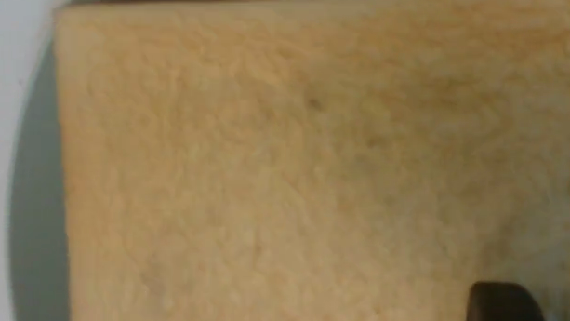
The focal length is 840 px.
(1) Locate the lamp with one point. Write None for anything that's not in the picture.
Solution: None
(2) Locate the top toast slice and estimate the distance from the camera (m). Write None for anything that's not in the picture.
Solution: (332, 184), 0.130 m
